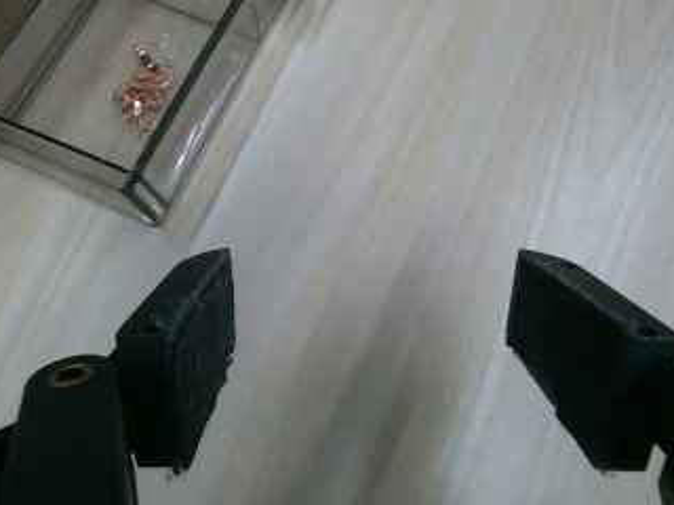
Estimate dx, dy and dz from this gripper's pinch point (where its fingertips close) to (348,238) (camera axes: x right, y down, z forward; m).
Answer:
(-0.005, -0.012, 0.037)

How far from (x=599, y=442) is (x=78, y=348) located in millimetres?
140

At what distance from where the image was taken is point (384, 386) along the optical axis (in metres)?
0.139

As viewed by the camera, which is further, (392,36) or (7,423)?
(392,36)

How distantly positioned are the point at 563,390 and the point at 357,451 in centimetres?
7.1

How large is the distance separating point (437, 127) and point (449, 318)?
6.7cm

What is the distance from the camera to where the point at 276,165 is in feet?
0.517

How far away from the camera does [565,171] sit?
0.158 meters

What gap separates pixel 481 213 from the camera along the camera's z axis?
15.4 cm

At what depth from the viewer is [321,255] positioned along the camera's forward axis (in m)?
0.150

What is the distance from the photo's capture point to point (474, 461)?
0.441 feet

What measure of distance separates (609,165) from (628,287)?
0.043 m

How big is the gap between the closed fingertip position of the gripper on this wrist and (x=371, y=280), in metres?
0.034

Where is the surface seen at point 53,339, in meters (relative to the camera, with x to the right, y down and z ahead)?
(-0.089, 0.027, 0.142)

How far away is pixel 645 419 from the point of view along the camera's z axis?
7.0cm

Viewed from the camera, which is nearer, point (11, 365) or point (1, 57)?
point (11, 365)

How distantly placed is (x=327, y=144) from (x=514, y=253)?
7.3 centimetres

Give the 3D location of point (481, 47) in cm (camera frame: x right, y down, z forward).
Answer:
(5.4, -7.7, 17.1)

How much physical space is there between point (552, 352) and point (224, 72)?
142 mm

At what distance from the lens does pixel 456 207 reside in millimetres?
154

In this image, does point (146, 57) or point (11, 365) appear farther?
point (146, 57)

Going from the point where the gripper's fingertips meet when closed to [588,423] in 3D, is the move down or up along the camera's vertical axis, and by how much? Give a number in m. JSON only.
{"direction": "down", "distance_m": 0.021}

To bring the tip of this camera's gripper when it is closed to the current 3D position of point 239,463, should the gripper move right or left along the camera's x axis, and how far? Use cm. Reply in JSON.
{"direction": "left", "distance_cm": 3.7}

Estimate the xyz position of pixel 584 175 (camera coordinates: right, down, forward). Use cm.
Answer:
(8.5, -2.7, 15.8)

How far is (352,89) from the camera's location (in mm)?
165
